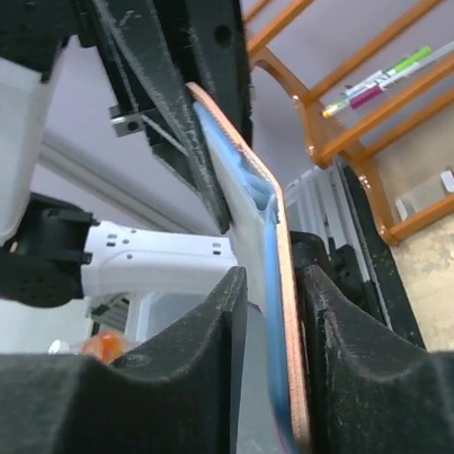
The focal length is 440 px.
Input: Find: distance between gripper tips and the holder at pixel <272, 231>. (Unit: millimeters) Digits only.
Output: 26
